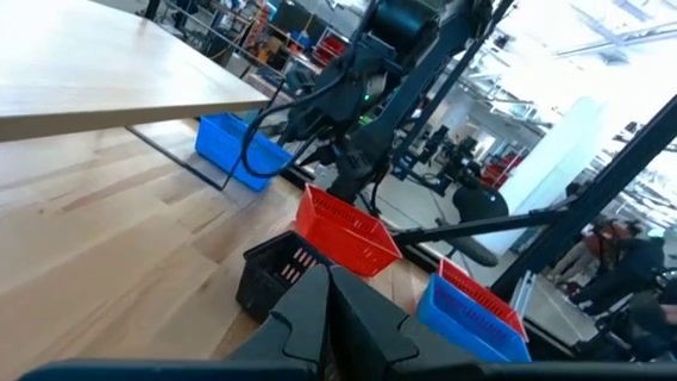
The side of the gripper that the blue basket near (458,326) is on is the right.
Aligning the fingers with the blue basket near (458,326), as seen in the wrist camera, takes a vertical move of 9 inches down.
The separation between the fingertips and the red basket near (348,233) measures 17 inches.
For the fingertips to be even with the blue basket near (458,326), the arm must advance 12 inches.
